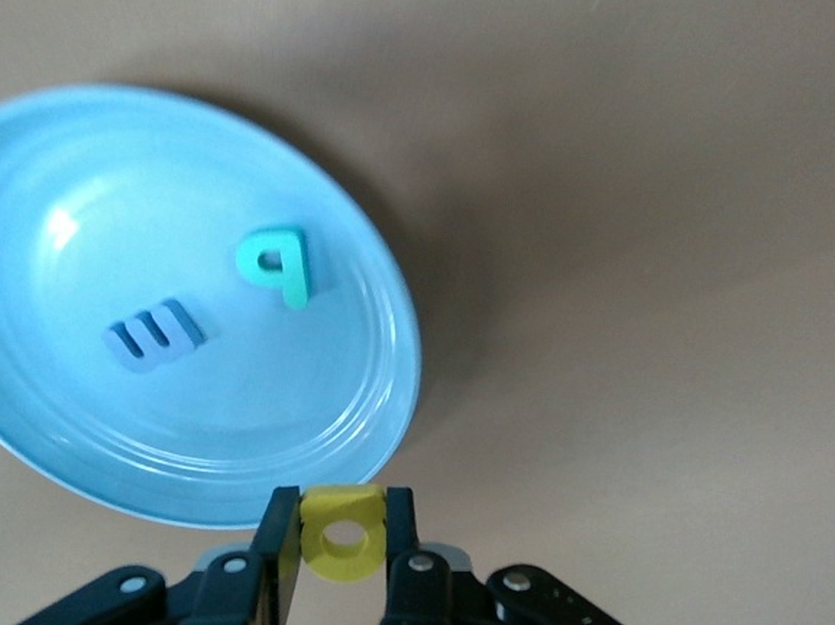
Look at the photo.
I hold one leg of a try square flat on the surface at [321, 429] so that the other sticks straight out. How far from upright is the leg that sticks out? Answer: 17°.
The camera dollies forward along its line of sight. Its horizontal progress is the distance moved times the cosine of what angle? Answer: 60°.
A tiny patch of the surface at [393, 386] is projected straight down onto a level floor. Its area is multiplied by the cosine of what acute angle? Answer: 36°.
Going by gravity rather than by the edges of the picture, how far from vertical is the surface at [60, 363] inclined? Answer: 79°.
